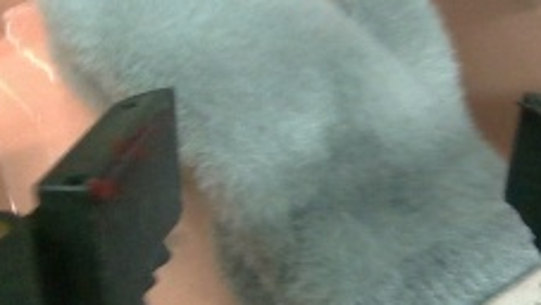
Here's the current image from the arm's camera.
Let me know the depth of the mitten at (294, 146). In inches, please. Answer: About 5.0 inches.
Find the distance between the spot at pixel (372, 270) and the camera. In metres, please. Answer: About 0.123 metres.
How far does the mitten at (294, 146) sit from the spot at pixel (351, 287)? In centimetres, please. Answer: About 3.5 centimetres.
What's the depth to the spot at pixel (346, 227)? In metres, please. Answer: About 0.127 metres.
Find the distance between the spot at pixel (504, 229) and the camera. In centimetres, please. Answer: About 13.1 centimetres.
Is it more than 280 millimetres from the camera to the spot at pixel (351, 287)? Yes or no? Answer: No.
